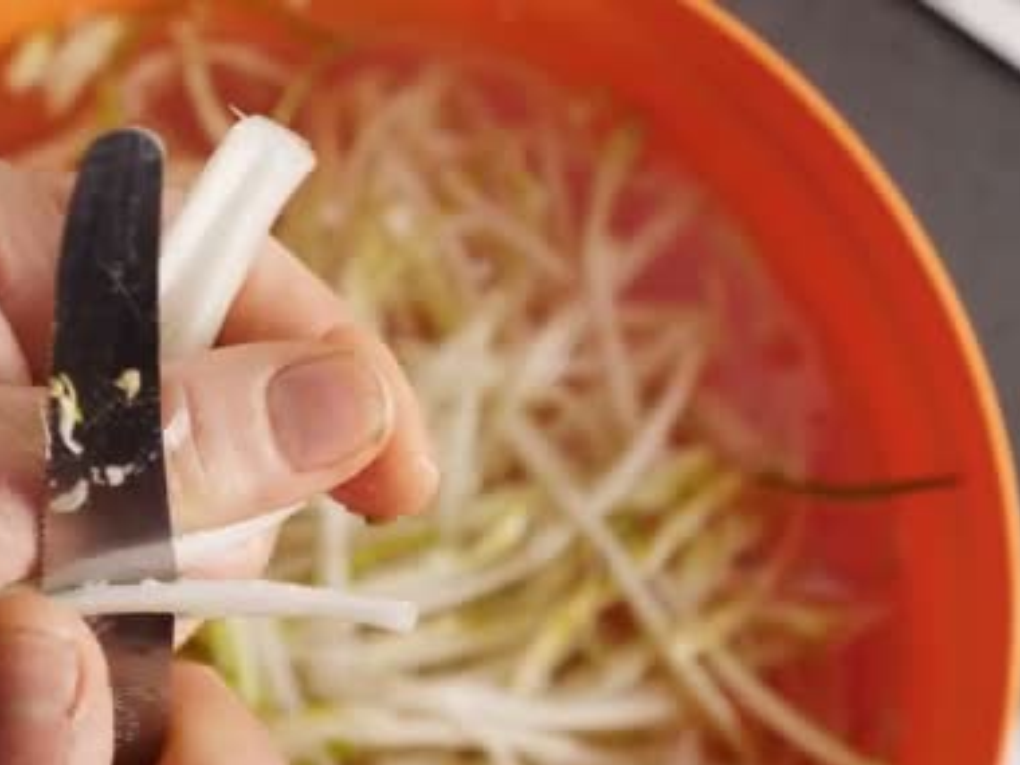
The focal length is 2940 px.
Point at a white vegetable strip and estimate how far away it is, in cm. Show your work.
Position in the image: (226, 229)
Opposite edges: (165, 358), (277, 124)
Size in pixels = sqrt((277 - 165)^2 + (358 - 124)^2) = 259 px
Real size: about 4.0 cm
Depth = focal length * real size / size in pixels = 2940 * 4.0 / 259 = 45.4 cm
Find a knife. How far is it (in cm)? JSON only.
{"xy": [116, 463], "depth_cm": 39.4}
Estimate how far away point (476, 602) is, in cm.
55.8
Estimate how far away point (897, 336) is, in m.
0.52
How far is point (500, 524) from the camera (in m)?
0.55
